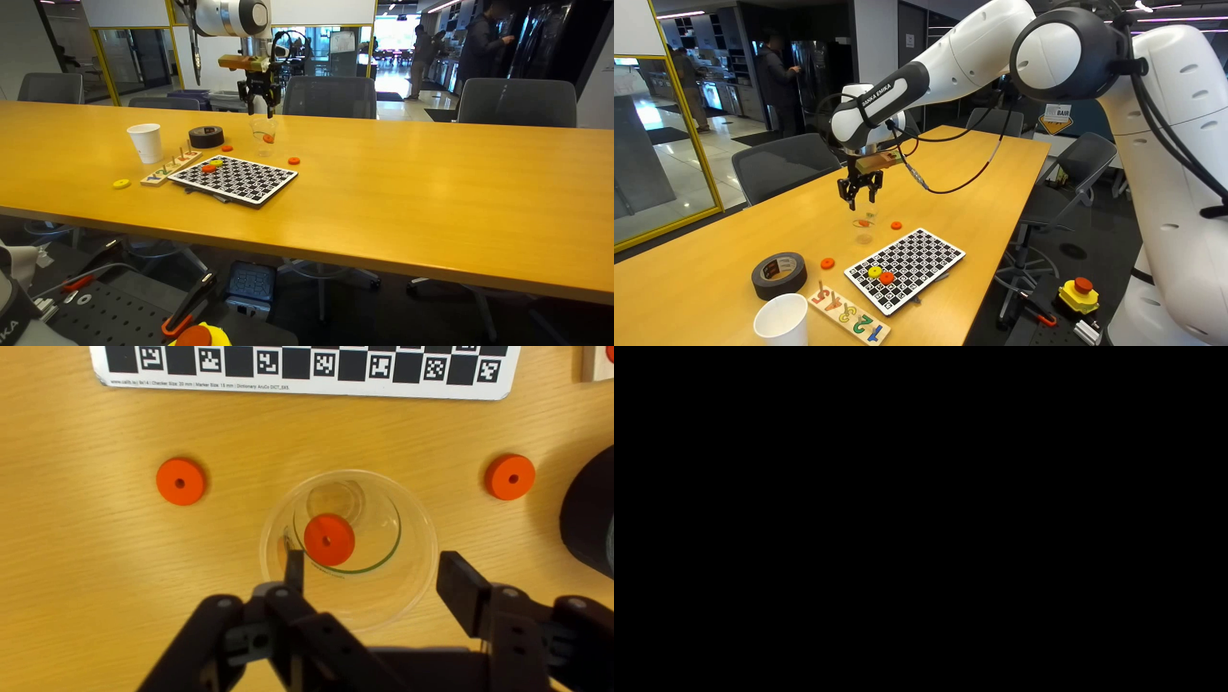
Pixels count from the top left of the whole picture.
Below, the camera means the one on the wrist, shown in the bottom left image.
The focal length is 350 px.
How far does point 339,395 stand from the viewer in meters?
0.263

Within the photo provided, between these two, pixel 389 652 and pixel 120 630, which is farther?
pixel 120 630

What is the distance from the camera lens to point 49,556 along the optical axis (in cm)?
29.7

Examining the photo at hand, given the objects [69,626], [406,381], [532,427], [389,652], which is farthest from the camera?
[69,626]

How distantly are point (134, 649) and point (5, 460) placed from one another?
0.629 ft

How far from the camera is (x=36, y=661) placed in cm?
33.2

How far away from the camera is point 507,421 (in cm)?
27.4

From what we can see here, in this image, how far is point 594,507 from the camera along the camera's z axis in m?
0.273

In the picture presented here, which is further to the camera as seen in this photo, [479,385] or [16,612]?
[16,612]

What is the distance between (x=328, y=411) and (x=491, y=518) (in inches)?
6.56

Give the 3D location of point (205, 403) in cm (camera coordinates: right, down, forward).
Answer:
(-7.6, -8.7, 26.1)

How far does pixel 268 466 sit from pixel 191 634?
0.195 meters

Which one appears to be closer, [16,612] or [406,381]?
[406,381]

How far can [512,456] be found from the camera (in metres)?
0.274

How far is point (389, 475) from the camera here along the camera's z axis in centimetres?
28.5

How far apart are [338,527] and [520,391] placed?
6.78 inches

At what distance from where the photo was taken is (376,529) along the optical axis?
0.983 feet

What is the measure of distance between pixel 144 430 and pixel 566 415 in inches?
12.83

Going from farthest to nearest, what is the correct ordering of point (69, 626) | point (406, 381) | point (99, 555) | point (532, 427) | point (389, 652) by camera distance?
point (69, 626) > point (99, 555) > point (532, 427) > point (406, 381) > point (389, 652)

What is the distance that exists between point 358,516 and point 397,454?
59mm

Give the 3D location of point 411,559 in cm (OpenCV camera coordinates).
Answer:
(9.0, 3.3, 31.0)

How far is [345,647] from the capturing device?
0.290 feet

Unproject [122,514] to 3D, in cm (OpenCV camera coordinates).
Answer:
(-15.2, -0.6, 28.7)
